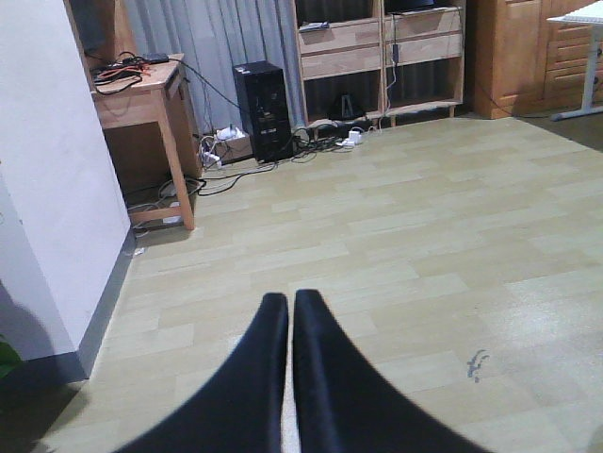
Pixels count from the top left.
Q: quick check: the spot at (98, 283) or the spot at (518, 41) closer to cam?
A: the spot at (98, 283)
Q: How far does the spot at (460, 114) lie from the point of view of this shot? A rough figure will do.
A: 3.5 m
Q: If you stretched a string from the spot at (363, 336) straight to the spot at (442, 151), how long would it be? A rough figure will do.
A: 1.7 m
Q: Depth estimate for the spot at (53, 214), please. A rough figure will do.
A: 1.4 m
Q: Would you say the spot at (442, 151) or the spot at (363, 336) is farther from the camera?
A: the spot at (442, 151)
